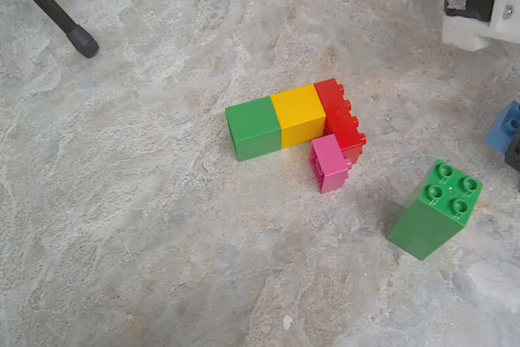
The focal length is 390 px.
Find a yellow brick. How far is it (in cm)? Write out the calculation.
Pixel: (298, 114)
Endpoints: (278, 121), (323, 109)
Size in the image = sqrt((323 - 278)^2 + (121 - 109)^2) = 47 px
Actual size: about 3.7 cm
Depth = focal length * actual size / size in the image = 390 * 3.7 / 47 = 30.7 cm
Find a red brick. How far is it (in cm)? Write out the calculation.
Pixel: (344, 114)
Endpoints: (321, 81), (356, 162)
Size in the image = sqrt((356 - 321)^2 + (162 - 81)^2) = 88 px
Actual size: about 6.9 cm
Depth = focal length * actual size / size in the image = 390 * 6.9 / 88 = 30.6 cm
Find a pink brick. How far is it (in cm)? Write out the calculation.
Pixel: (328, 166)
Endpoints: (322, 137), (339, 188)
Size in the image = sqrt((339 - 322)^2 + (188 - 137)^2) = 54 px
Actual size: about 4.0 cm
Depth = focal length * actual size / size in the image = 390 * 4.0 / 54 = 28.9 cm
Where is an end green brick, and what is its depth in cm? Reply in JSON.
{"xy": [250, 127], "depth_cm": 30.2}
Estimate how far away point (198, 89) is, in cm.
34.9
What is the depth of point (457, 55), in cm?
36.3
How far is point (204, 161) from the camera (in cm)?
32.0
